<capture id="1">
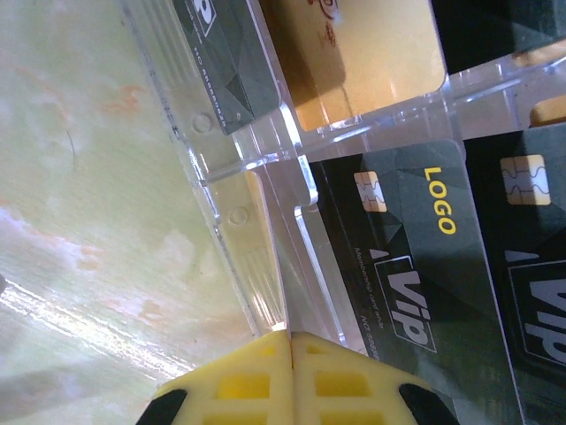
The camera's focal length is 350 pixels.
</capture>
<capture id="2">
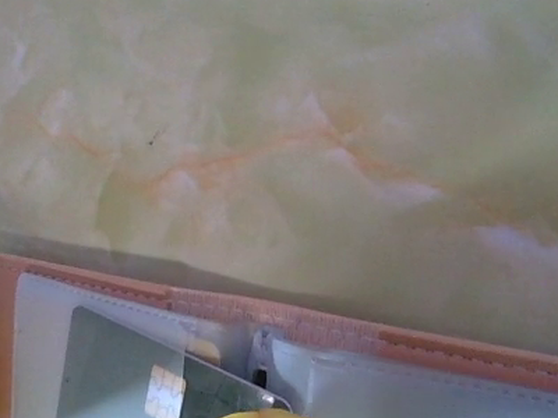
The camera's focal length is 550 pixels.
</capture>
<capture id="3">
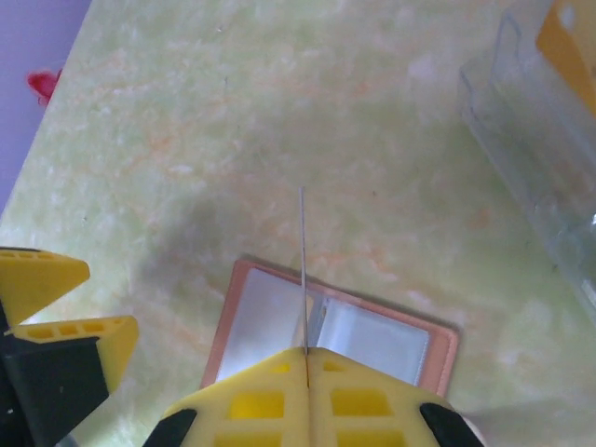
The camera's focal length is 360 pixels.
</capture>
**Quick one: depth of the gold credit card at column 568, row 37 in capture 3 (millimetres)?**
It's roughly 162 mm from the lens.

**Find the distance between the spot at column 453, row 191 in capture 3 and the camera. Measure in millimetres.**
It's about 216 mm away.

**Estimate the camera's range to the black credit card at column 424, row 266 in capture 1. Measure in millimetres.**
Looks like 81 mm.

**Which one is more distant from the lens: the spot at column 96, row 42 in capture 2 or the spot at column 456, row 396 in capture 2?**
My answer is the spot at column 96, row 42 in capture 2.

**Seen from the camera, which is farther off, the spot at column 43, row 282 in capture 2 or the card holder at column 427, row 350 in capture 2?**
The farther one is the spot at column 43, row 282 in capture 2.

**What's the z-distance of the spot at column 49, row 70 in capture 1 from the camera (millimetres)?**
Looks like 114 mm.

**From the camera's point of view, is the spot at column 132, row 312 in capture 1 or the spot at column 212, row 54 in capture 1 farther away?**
It would be the spot at column 132, row 312 in capture 1.

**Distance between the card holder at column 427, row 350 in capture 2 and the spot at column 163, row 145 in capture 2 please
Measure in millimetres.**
About 68 mm apart.

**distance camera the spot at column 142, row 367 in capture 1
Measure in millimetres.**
About 136 mm.

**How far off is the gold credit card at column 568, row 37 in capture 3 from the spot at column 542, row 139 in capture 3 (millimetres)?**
Straight line: 53 mm.

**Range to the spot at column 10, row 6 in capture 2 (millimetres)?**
The depth is 137 mm.

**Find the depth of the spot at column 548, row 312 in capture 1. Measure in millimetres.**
It's about 77 mm away.

